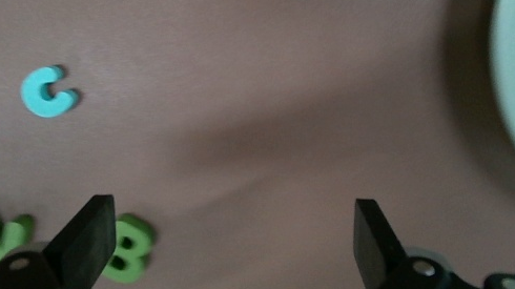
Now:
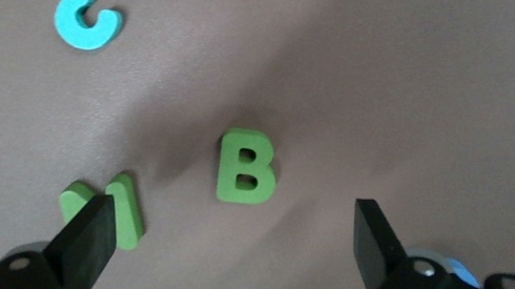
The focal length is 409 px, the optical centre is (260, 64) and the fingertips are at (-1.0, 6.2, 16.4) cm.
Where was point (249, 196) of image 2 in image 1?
[120, 276]
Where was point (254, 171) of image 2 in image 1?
[130, 257]
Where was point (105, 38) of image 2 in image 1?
[60, 110]
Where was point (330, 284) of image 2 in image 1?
out of view
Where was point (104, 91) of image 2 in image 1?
[47, 150]
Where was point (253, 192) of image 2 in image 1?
[125, 273]
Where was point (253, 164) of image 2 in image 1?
[130, 251]
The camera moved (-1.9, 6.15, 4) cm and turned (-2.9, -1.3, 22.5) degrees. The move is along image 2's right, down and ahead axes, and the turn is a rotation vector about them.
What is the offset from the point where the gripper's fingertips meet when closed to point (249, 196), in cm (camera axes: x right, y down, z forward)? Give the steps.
In image 1: (120, 276)
Lens distortion: small
Without the rotation = (120, 276) rotated by (2.9, 1.3, -22.5) degrees = (218, 284)
Parallax in y = 284 - 196 = 88 px
Pixels from centre = 284 - 64 = 220 px
Depth = (focal length * move down - pixels from centre * move ahead) / parallax = (409 * 6.15 - 220 * 4) / 88 = (2515.35 - 880) / 88 = 1635.35 / 88 = 18.6 cm
Right of the camera = (x - centre x) * depth / focal length = (249 - 260) * 18.6 / 409 = -0.5 cm
Down from the camera = (y - centre y) * depth / focal length = (196 - 64) * 18.6 / 409 = 6.0 cm
From the fingertips = (right, down, depth) - fingertips = (-0.5, 6.0, 18.6) - (-1.0, 6.2, 16.4) = (0.5, -0.2, 2.2) cm
Between the fingers? no
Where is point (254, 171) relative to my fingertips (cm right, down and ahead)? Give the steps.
In image 1: (130, 257)
Lens distortion: small
Without the rotation = (130, 257) rotated by (2.9, 1.3, -22.5) degrees = (220, 264)
Parallax in y = 264 - 171 = 93 px
Pixels from centre = 264 - 64 = 200 px
Depth = (focal length * move down - pixels from centre * move ahead) / parallax = (409 * 6.15 - 200 * 4) / 93 = (2515.35 - 800) / 93 = 1715.35 / 93 = 18.4 cm
Right of the camera = (x - centre x) * depth / focal length = (254 - 260) * 18.4 / 409 = -0.3 cm
Down from the camera = (y - centre y) * depth / focal length = (171 - 64) * 18.4 / 409 = 4.8 cm
From the fingertips = (right, down, depth) - fingertips = (-0.3, 4.8, 18.4) - (-1.0, 6.2, 16.4) = (0.7, -1.4, 2.0) cm
Between the fingers? no
